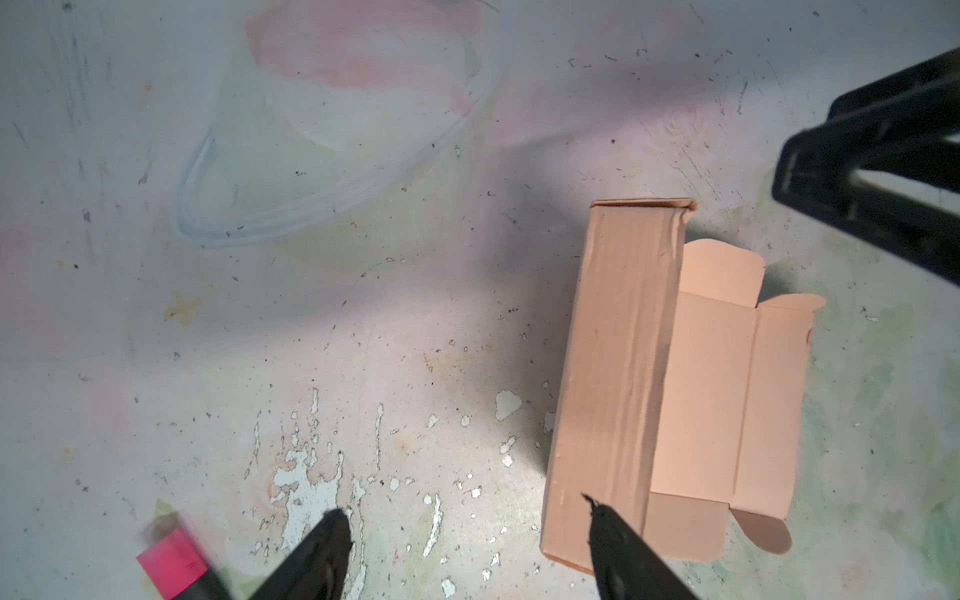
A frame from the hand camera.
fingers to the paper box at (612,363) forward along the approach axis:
2.5 in
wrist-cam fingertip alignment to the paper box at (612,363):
2.5 in to the right; 0.2 in up
